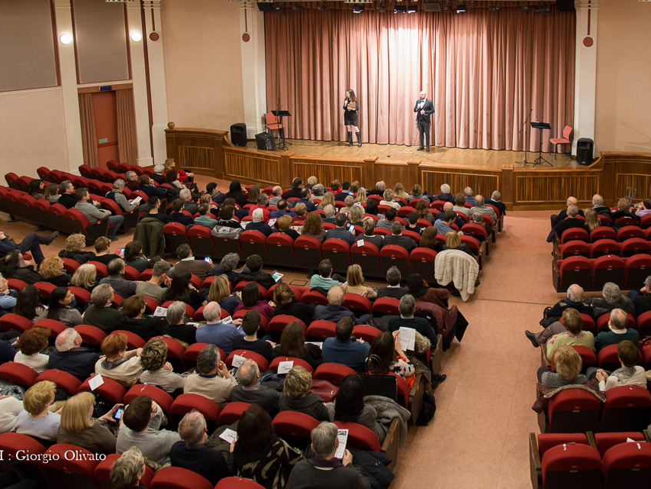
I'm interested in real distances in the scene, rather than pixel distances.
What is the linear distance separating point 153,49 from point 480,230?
31.7 ft

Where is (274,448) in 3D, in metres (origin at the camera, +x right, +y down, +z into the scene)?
(-0.30, 1.20, 3.85)

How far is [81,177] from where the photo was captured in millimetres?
11683

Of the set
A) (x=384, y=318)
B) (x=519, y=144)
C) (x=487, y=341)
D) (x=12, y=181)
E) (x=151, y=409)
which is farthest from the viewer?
(x=519, y=144)

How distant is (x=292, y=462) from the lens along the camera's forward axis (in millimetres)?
3922

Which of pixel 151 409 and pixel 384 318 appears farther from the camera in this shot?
pixel 384 318

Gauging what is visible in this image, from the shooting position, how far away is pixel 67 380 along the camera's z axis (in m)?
4.76

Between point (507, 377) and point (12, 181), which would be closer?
point (507, 377)

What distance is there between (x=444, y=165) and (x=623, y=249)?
4.59 m

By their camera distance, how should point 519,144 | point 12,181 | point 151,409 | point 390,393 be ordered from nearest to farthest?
1. point 151,409
2. point 390,393
3. point 12,181
4. point 519,144

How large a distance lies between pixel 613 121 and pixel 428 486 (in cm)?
962

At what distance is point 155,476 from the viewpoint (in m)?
3.66

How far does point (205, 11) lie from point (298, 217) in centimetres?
770

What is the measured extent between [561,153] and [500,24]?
3028 millimetres

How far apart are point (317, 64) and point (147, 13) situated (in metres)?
4.02

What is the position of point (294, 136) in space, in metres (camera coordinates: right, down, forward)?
(-0.77, -2.66, 16.07)

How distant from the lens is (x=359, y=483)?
368 centimetres

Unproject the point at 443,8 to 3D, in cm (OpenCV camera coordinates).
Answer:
(249, -497, 1376)

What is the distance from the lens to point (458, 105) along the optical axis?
1469cm

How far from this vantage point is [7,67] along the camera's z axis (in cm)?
1294

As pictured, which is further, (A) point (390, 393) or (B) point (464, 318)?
(B) point (464, 318)

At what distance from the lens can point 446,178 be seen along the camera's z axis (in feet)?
39.5

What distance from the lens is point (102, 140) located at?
14.8m
